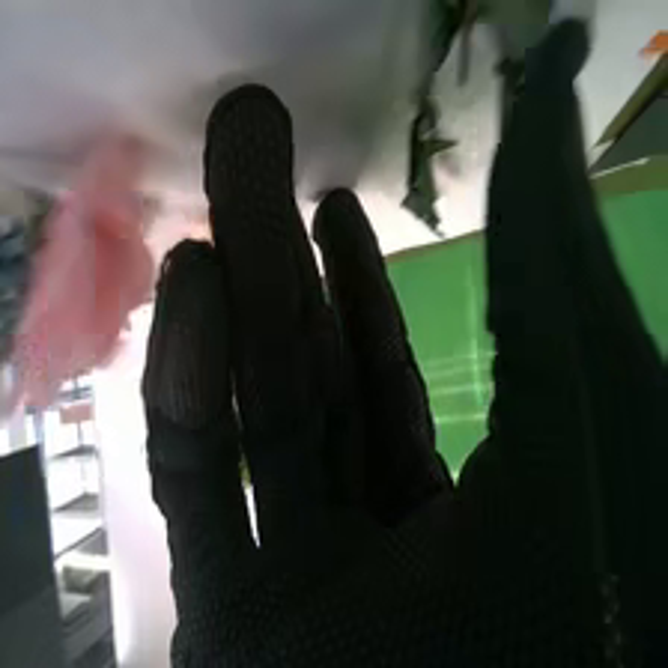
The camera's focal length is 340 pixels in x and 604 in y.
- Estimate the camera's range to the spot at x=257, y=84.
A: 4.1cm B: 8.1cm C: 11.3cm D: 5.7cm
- B
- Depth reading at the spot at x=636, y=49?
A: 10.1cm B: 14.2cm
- A
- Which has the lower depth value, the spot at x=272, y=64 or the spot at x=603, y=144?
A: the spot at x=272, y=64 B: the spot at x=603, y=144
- A
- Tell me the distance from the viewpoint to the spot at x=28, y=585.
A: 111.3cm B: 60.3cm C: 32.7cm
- B
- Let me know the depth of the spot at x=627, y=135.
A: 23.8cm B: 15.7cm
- B
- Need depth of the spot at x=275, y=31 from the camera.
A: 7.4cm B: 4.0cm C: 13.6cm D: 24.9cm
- A
